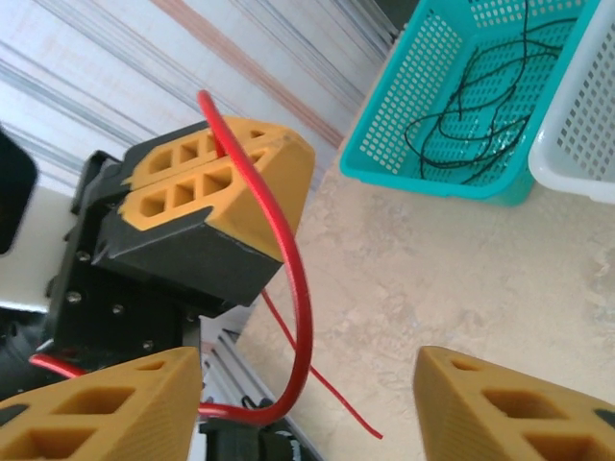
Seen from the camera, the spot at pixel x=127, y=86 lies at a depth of 599 mm.
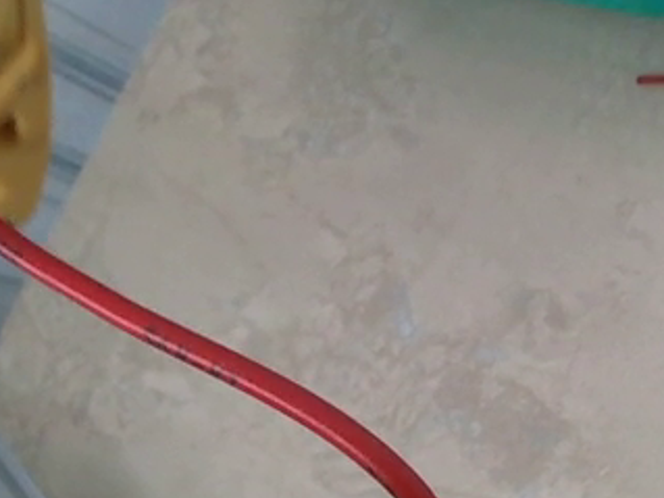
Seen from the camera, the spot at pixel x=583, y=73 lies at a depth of 375 mm.
